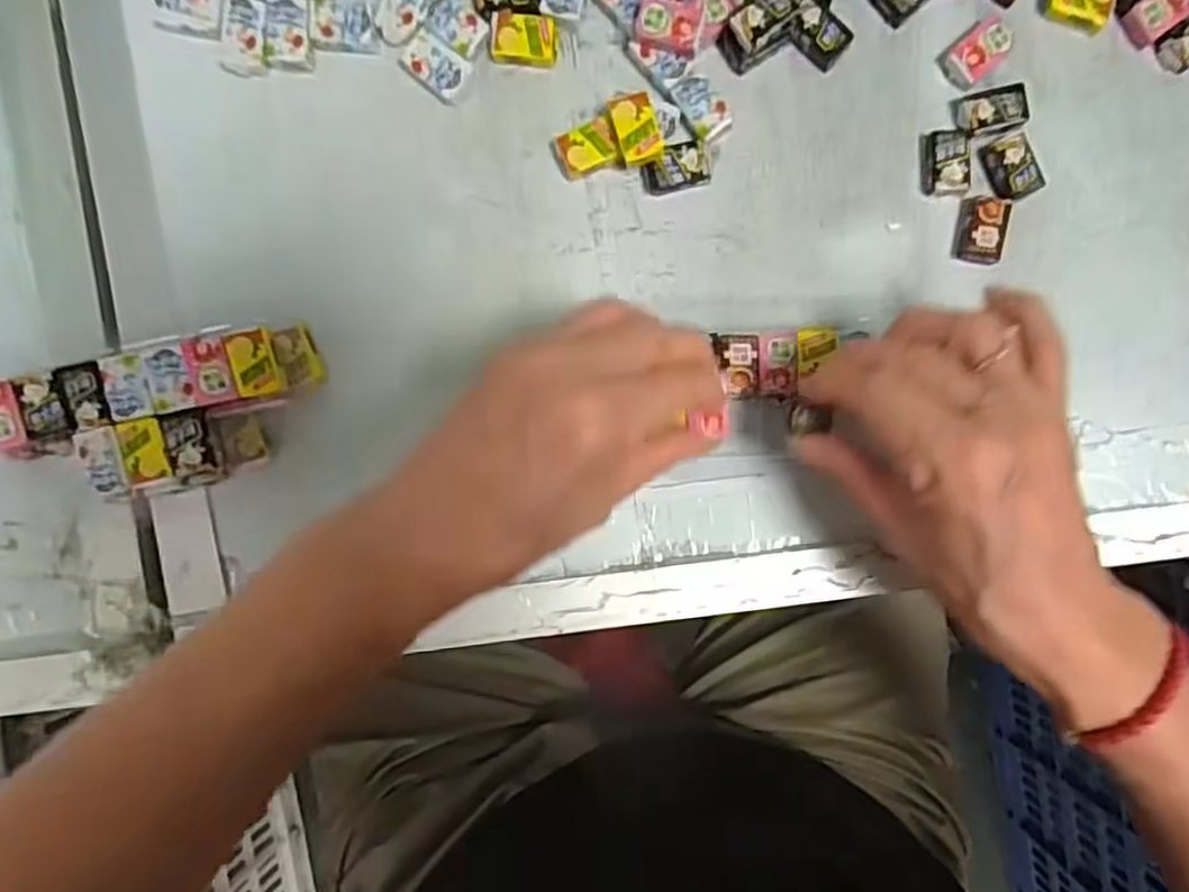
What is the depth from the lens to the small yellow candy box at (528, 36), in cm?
31.0
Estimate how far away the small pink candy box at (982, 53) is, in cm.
31.8
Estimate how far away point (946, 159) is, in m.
0.32
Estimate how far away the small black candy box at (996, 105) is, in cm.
31.9
